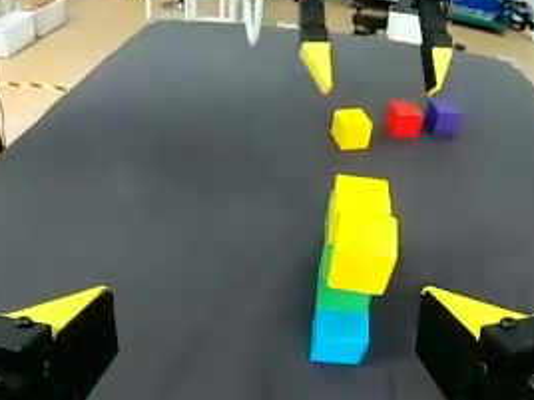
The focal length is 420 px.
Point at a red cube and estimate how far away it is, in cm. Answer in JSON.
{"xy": [403, 120], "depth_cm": 44.1}
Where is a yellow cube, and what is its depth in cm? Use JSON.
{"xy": [363, 251], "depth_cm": 19.4}
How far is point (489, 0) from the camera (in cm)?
368.8
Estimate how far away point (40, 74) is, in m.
2.285
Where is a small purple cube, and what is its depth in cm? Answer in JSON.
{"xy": [443, 112], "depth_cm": 45.0}
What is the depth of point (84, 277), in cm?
26.5
